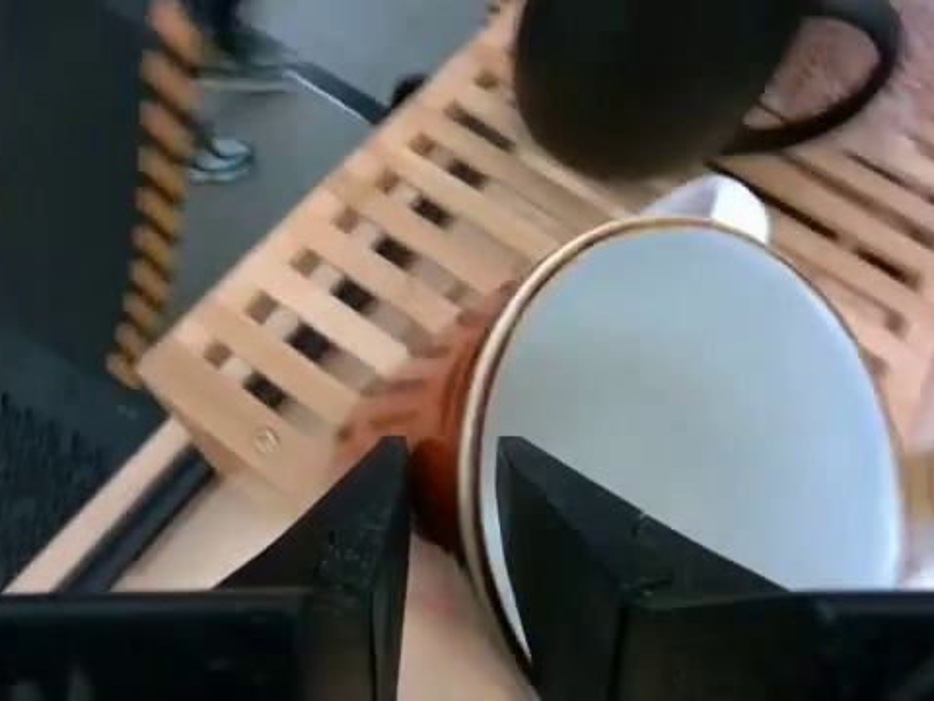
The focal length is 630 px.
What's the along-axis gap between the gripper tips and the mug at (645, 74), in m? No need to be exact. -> Approx. 0.14 m.
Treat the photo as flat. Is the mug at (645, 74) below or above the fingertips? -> In the photo, the mug at (645, 74) is above the fingertips.
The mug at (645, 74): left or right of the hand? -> Looks like right.
